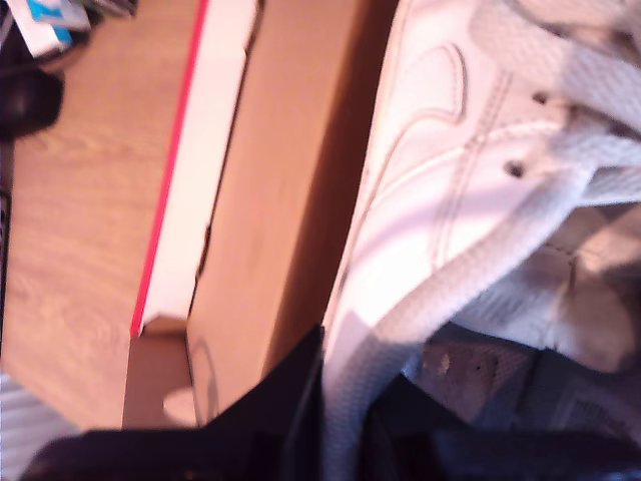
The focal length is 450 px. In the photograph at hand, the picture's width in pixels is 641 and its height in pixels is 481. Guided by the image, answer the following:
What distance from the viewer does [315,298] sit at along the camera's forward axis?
198mm

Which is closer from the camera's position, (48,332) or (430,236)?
(430,236)

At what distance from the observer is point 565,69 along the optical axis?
0.273ft

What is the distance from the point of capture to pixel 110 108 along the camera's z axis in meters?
0.476

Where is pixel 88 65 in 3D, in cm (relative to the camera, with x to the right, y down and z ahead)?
(-26.1, -19.3, 50.3)

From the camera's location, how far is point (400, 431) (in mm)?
77

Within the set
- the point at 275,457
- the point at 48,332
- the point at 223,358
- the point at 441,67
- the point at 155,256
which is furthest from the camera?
the point at 48,332

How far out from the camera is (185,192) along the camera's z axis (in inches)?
14.49

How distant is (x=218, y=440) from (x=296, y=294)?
13.6 centimetres

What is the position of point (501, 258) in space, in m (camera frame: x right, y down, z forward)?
(0.030, 0.003, 0.078)

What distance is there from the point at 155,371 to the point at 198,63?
0.235 metres

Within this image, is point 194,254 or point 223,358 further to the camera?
point 194,254

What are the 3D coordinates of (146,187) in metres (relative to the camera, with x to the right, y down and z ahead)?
(-0.171, -0.050, 0.435)

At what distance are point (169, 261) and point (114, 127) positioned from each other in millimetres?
186

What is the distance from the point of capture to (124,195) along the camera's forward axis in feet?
1.484

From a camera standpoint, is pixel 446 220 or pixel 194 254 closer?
pixel 446 220

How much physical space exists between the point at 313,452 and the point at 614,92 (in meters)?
0.089

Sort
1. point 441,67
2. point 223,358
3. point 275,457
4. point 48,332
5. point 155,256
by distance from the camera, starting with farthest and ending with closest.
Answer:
point 48,332
point 155,256
point 223,358
point 441,67
point 275,457

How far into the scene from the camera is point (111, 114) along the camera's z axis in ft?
1.556

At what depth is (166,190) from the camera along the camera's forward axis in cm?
36.7

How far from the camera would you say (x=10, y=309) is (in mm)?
552

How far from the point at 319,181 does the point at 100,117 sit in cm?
39.5

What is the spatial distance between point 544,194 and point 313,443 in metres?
0.066
